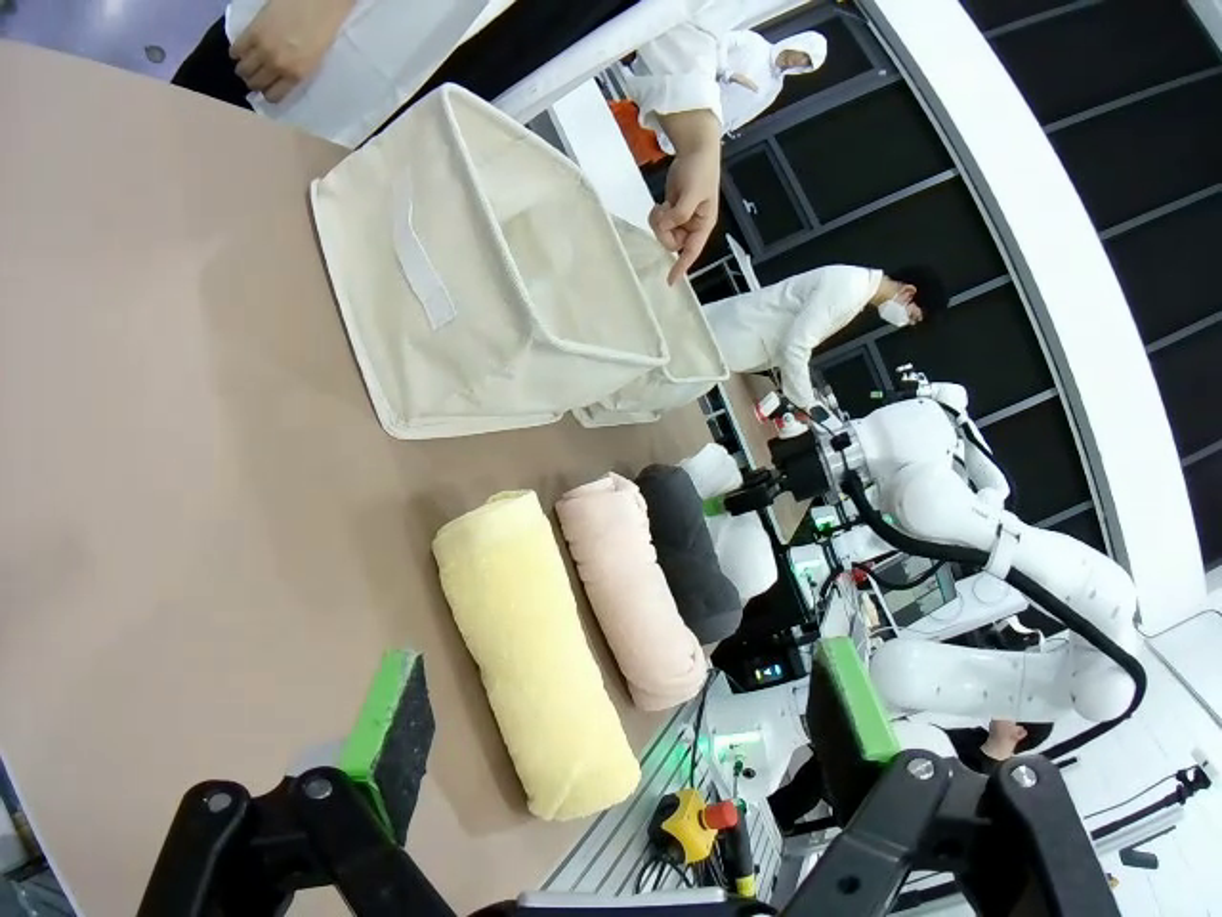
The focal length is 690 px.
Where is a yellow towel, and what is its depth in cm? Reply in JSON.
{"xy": [535, 648], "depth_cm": 42.4}
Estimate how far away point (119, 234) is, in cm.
29.4
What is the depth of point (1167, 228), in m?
3.336
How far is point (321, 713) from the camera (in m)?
0.319
